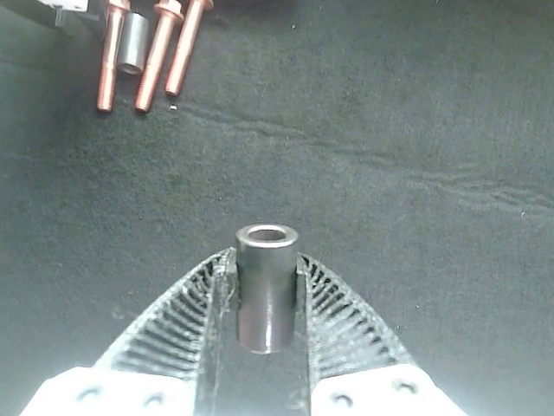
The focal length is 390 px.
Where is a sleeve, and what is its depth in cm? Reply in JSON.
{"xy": [267, 271], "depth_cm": 12.0}
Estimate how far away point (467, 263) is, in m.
0.278
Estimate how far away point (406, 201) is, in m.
0.281
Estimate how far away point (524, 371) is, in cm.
26.9
